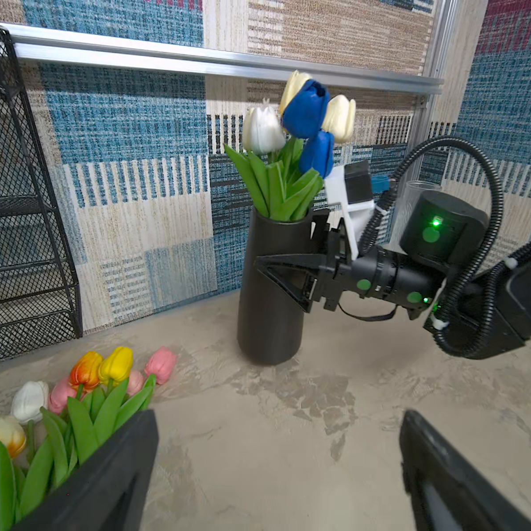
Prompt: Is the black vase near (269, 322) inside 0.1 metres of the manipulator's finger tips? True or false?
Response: false

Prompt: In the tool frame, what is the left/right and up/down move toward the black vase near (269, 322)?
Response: left 0.005 metres, then down 0.166 metres

